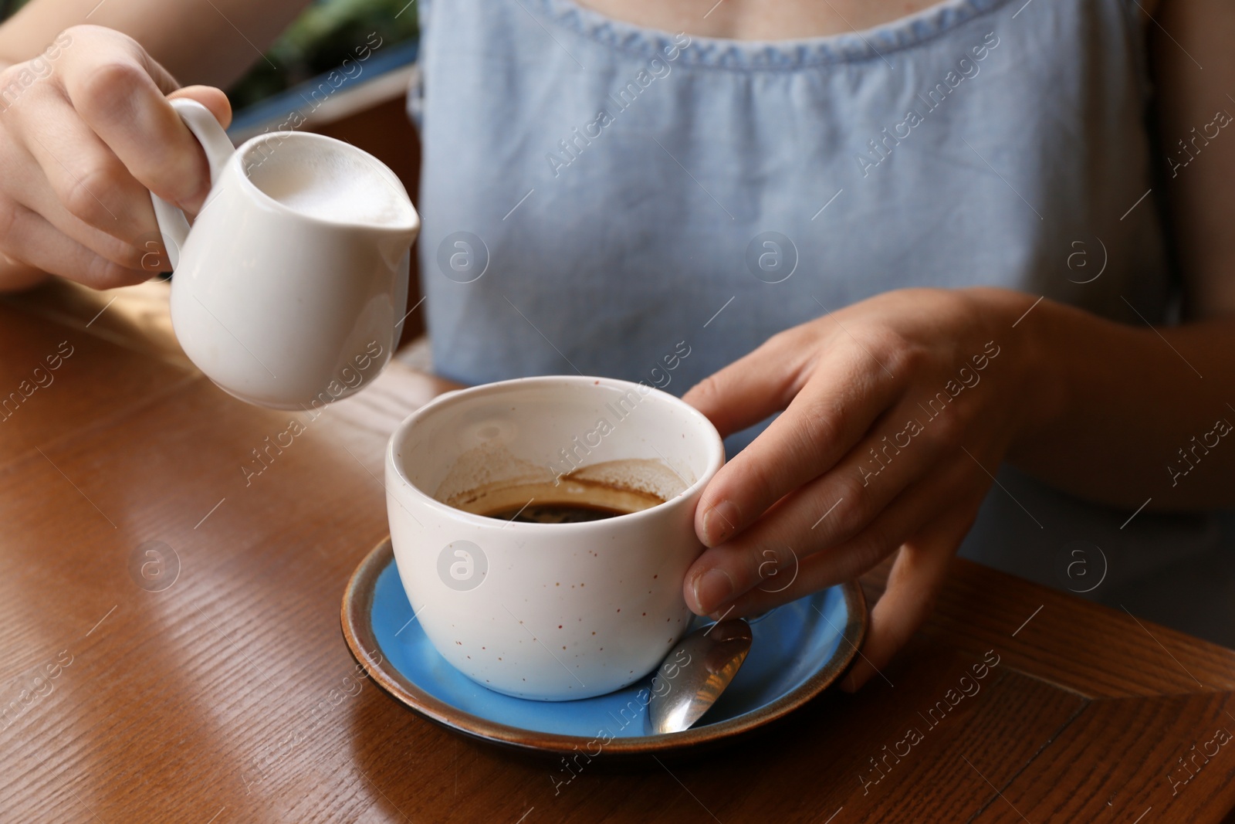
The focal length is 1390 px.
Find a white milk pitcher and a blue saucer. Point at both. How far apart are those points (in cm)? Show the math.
White milk pitcher: pixel (289, 265), depth ≈ 37.4 cm
Blue saucer: pixel (617, 717), depth ≈ 39.7 cm
Gap across the image ≈ 15.4 cm
Depth gap = 39.7 − 37.4 = 2.3 cm
Distance = √(gap across the image² + depth gap²) = √(15.4² + 2.3²) = 15.6 cm
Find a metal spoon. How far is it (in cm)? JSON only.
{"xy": [697, 675], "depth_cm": 39.6}
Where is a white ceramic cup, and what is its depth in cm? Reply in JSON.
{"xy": [539, 567], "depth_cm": 37.2}
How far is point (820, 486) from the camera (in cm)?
41.3
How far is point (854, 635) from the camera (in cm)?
40.2
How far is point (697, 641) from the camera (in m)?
0.41
